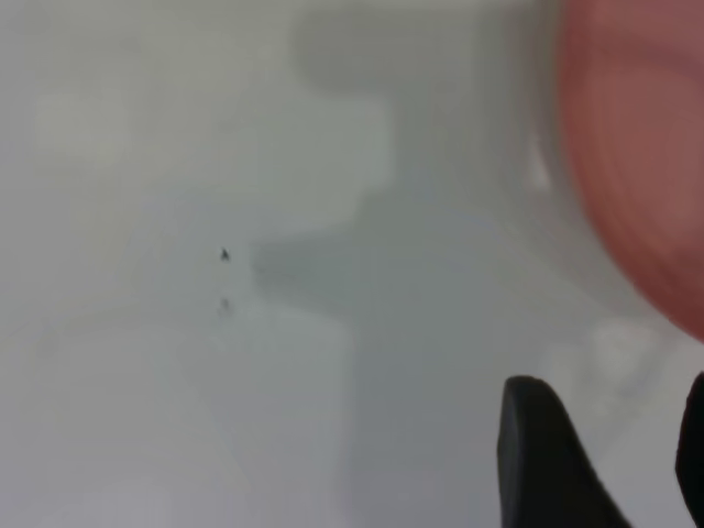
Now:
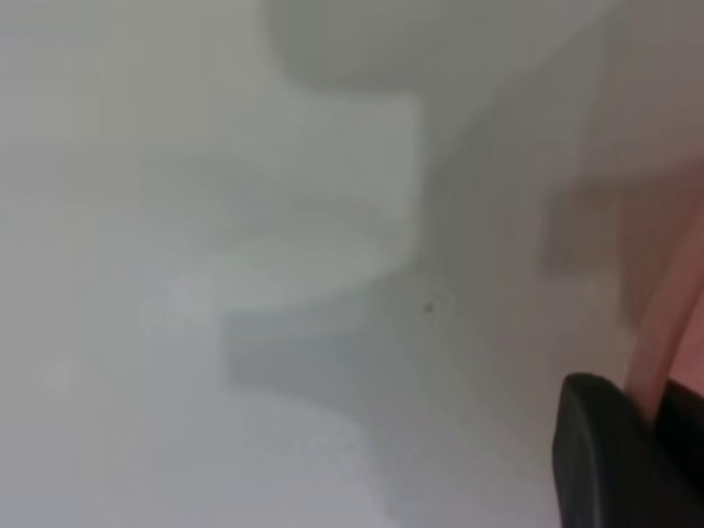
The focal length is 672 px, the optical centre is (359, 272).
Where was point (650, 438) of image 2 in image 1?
on the gripper
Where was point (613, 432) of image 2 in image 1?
on the gripper
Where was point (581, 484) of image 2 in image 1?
on the gripper
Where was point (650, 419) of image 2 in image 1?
on the gripper
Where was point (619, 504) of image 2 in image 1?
on the gripper
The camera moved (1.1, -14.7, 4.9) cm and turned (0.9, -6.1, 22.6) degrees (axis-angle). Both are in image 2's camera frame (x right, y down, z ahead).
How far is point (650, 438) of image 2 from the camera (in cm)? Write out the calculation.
In image 1: it moves with the camera, so can't triangulate
Depth by eye ≈ 10.1 cm
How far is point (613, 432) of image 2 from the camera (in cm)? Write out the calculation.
In image 1: it moves with the camera, so can't triangulate
Depth by eye ≈ 10.4 cm
